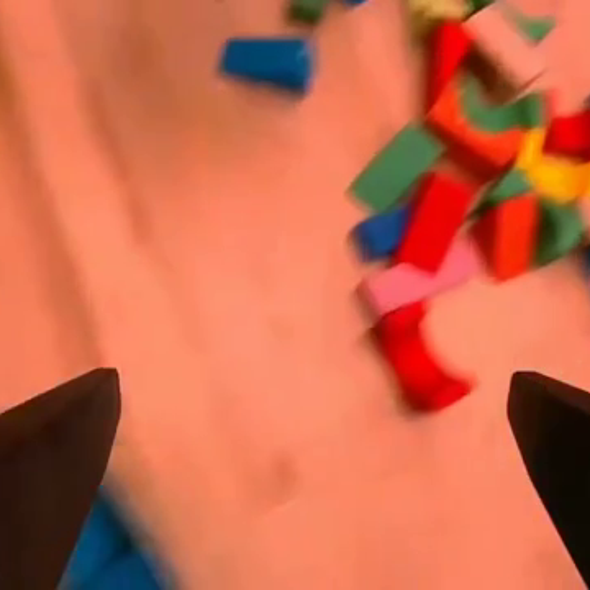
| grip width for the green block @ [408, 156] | 3 cm. |
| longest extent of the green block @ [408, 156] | 6 cm. |
